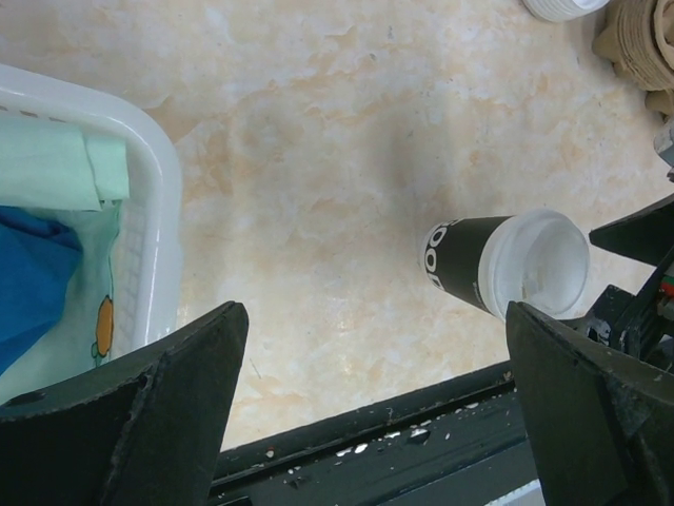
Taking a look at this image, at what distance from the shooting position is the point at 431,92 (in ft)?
1.268

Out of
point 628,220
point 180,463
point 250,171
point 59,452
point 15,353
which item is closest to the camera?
point 59,452

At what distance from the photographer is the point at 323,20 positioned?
1.126 ft

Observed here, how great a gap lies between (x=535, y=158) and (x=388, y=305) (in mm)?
215

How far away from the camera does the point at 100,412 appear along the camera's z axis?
7.4cm

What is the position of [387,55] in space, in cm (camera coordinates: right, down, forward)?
(4.1, -16.0, 36.6)

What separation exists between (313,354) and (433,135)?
0.213 m

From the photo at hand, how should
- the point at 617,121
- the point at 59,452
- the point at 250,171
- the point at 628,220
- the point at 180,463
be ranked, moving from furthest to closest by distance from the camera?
the point at 617,121
the point at 250,171
the point at 628,220
the point at 180,463
the point at 59,452

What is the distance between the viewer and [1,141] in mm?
185

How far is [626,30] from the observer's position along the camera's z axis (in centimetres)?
40.0

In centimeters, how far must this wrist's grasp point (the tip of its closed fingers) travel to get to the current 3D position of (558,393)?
6.2

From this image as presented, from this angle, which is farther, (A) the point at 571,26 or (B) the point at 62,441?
(A) the point at 571,26

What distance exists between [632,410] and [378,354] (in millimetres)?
333

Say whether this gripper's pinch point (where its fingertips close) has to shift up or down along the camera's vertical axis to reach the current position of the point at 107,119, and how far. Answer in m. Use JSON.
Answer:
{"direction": "up", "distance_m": 0.077}

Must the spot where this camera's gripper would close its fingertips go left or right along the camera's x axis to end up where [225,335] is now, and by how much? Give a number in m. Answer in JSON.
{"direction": "left", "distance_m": 0.044}

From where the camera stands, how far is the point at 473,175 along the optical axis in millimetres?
415

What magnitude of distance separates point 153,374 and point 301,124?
0.928 feet

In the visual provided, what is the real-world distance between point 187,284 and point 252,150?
0.106 m

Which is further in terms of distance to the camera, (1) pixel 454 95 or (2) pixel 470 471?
(2) pixel 470 471

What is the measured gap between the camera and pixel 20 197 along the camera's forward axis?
0.194 m

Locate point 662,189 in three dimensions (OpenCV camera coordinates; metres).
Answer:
(0.406, -0.080, 0.531)

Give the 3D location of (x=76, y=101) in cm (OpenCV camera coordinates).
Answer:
(-10.9, -6.4, 19.9)

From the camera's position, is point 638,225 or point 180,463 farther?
point 638,225

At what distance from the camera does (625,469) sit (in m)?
0.074

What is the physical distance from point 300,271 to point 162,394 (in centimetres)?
26.7

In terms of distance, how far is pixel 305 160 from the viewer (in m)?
0.351

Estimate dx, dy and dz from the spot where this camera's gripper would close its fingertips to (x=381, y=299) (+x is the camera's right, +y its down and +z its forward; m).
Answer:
(0.027, 0.021, 0.244)
